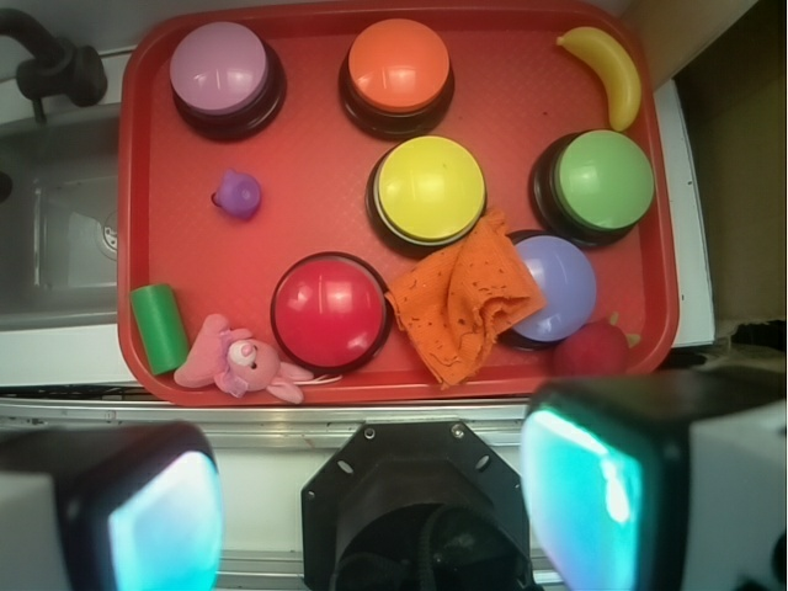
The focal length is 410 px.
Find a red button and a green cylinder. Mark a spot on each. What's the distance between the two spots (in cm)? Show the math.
Red button: at (329, 309), depth ≈ 26.5 cm
Green cylinder: at (158, 328), depth ≈ 27.3 cm
Difference across the image ≈ 11.9 cm
Depth difference = 27.3 - 26.5 = 0.8 cm
Distance = sqrt(difference across the image^2 + depth difference^2) = sqrt(11.9^2 + 0.8^2) = 11.9 cm
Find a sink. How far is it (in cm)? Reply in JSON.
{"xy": [56, 234], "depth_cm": 30.6}
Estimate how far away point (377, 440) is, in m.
0.27
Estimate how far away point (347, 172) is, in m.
0.30
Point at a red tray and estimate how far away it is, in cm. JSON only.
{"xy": [308, 134], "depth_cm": 30.6}
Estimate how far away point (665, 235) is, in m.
0.29
